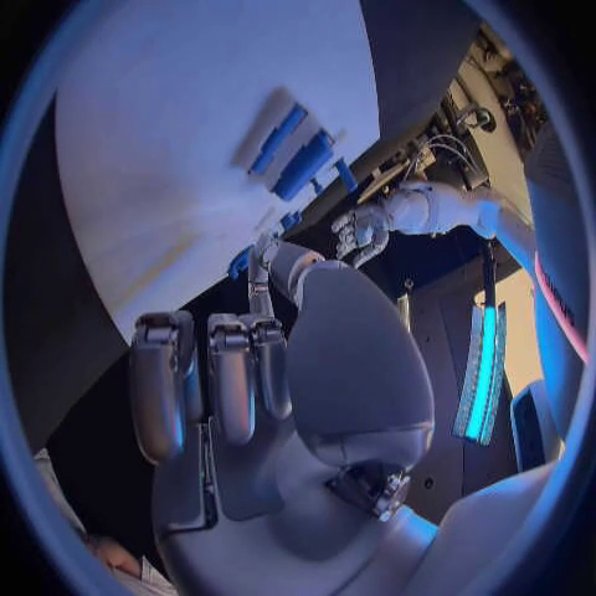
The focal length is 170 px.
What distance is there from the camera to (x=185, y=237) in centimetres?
13.9

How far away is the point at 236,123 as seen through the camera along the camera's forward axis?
79 millimetres

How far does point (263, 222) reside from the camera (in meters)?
0.27

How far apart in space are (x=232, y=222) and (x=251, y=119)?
0.385 feet

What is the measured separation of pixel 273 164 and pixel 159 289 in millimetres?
179

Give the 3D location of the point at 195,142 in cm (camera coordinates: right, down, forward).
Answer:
(-5.6, -7.0, 7.0)

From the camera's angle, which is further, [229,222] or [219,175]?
[229,222]

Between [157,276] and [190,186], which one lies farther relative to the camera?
[157,276]

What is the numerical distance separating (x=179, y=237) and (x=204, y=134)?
87mm

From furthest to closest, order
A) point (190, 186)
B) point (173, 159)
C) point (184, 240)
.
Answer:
point (184, 240) → point (190, 186) → point (173, 159)

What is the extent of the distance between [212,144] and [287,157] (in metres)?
0.07

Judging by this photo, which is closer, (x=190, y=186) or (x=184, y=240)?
(x=190, y=186)

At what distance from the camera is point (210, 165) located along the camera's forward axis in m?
0.09

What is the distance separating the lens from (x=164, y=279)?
16.4cm

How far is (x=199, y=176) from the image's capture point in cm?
9.5

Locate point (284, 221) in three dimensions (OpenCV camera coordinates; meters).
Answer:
(-0.017, -0.117, 0.315)

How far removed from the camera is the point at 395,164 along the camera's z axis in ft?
3.91

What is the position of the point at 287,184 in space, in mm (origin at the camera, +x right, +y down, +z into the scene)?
(-6, -83, 141)

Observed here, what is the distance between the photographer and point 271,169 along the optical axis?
13.3 centimetres

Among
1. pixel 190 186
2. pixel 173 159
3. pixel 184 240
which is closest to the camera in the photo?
pixel 173 159

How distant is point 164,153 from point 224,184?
0.211ft

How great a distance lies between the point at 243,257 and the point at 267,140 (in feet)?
0.76

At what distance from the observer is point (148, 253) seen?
109mm
